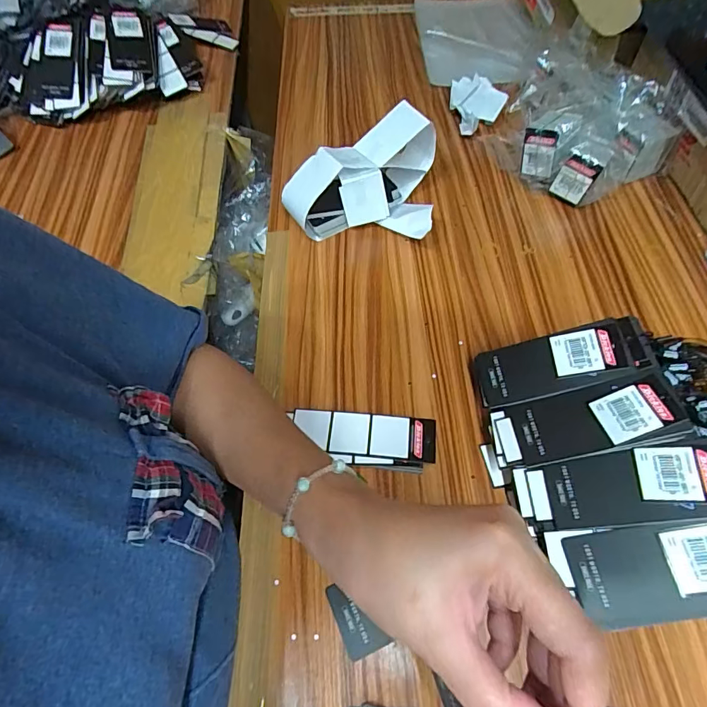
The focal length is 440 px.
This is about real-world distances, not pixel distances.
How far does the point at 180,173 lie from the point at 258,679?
1.747 feet

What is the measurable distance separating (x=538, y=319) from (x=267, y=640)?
0.36 meters

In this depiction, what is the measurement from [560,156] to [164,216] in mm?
443

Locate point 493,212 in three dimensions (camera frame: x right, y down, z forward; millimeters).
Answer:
(164, -165, 514)

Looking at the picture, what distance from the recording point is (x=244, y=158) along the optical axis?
61.0cm

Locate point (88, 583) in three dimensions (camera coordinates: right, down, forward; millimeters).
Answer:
(-109, 94, 180)

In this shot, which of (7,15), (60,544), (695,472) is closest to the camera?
(60,544)

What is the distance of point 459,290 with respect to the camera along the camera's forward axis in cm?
44.9

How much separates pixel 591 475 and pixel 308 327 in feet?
0.89

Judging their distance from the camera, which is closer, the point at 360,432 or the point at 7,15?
the point at 360,432

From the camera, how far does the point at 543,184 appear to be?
0.50m

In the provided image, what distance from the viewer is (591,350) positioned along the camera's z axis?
339mm

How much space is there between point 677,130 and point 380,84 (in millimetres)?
410

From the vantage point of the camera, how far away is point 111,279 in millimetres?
268

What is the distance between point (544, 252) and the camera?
471 mm

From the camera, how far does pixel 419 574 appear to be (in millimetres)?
174

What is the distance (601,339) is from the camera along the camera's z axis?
1.110ft

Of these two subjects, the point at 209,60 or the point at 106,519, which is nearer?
the point at 106,519

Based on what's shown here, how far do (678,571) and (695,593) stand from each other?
0.01 m

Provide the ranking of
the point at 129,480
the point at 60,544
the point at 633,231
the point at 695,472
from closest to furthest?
1. the point at 60,544
2. the point at 129,480
3. the point at 695,472
4. the point at 633,231

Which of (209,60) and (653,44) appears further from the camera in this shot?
(209,60)

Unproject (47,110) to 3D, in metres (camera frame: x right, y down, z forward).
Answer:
(-0.415, -0.330, 0.596)

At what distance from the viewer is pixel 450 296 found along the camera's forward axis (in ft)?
1.45
